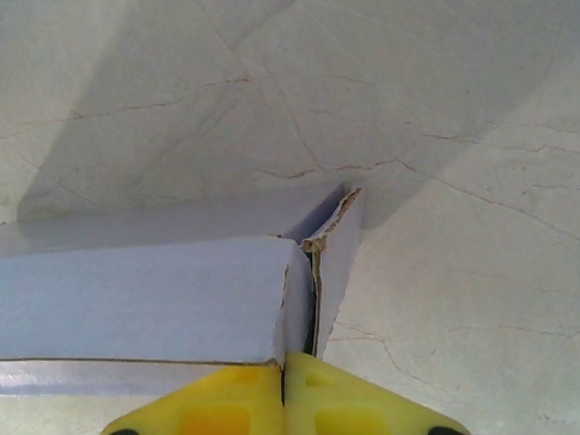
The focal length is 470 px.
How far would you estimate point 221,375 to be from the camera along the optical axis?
80mm

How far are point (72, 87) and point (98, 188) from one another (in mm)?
57

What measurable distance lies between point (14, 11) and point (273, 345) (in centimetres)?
26.1

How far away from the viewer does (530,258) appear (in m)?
0.211

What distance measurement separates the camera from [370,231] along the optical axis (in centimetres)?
22.4

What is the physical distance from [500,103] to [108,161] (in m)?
0.196

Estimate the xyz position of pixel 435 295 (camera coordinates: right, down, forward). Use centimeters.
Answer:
(6.8, 3.6, 22.1)

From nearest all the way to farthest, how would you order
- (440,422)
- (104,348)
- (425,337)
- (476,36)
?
(440,422) < (104,348) < (476,36) < (425,337)

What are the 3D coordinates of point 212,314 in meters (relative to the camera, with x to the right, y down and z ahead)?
(-0.017, 0.021, 0.103)

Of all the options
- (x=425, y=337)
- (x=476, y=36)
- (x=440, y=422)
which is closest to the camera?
(x=440, y=422)

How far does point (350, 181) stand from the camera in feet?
0.734

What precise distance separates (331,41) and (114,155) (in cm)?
12.8

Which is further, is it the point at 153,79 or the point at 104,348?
the point at 153,79

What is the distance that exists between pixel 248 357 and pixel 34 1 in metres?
0.254

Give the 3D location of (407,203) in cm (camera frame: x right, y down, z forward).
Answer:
(5.4, -0.6, 21.9)

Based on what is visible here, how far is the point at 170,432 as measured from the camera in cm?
6.5

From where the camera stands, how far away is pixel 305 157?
0.227 m

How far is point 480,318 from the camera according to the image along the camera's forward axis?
0.218 m

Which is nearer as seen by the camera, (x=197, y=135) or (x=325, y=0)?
(x=325, y=0)

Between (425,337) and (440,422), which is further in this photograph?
(425,337)

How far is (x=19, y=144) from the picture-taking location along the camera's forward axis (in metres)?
0.261

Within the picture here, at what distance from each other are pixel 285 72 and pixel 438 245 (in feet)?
0.357

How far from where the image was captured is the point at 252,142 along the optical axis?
0.232 meters
